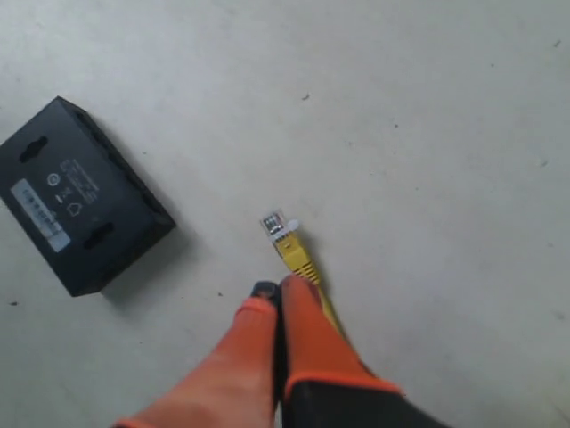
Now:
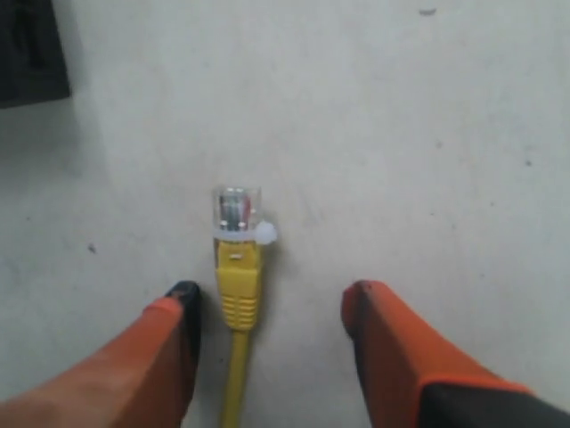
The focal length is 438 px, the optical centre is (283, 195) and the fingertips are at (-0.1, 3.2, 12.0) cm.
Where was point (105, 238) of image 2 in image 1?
[224, 285]
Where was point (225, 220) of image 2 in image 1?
[271, 229]
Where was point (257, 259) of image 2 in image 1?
[299, 241]
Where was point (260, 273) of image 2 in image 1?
[305, 251]
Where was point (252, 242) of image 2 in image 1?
[290, 233]
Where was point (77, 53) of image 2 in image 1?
[170, 204]
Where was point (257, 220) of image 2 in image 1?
[287, 221]
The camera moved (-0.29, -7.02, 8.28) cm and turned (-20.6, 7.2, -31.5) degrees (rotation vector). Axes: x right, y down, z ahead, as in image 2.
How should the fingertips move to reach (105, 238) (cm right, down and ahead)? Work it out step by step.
Match in image 1: (224, 285)
Lens distortion: small
Without the rotation = (224, 285) rotated by (20.6, -7.2, 31.5) degrees = (172, 72)
Shift in y = 72 - 238 = -166 px
Pixels from centre = 72 - 195 = -123 px
Depth = (focal length * move down - pixels from centre * move ahead) / shift = (438 * (-7.02) - (-123) * 8.28) / (-166) = (-3074.76 - (-1018.44)) / (-166) = -2056.32 / (-166) = 12.4 cm
Right of the camera = (x - centre x) * depth / focal length = (105 - 283) * 12.4 / 438 = -5.0 cm
Down from the camera = (y - centre y) * depth / focal length = (238 - 195) * 12.4 / 438 = 1.2 cm
Offset = (right, down, depth) - fingertips = (-5.0, 1.2, 12.4) - (-0.1, 3.2, 12.0) = (-4.9, -2.0, 0.4) cm
Between the fingers? maybe
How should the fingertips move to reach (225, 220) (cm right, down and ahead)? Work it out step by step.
Match in image 1: (271, 229)
Lens distortion: small
Without the rotation = (271, 229) rotated by (20.6, -7.2, 31.5) degrees = (243, 48)
Shift in y = 48 - 220 = -172 px
Pixels from centre = 48 - 195 = -147 px
Depth = (focal length * move down - pixels from centre * move ahead) / shift = (438 * (-7.02) - (-147) * 8.28) / (-172) = (-3074.76 - (-1217.16)) / (-172) = -1857.6 / (-172) = 10.8 cm
Right of the camera = (x - centre x) * depth / focal length = (225 - 283) * 10.8 / 438 = -1.4 cm
Down from the camera = (y - centre y) * depth / focal length = (220 - 195) * 10.8 / 438 = 0.6 cm
Offset = (right, down, depth) - fingertips = (-1.4, 0.6, 10.8) - (-0.1, 3.2, 12.0) = (-1.3, -2.6, -1.2) cm
Between the fingers? no
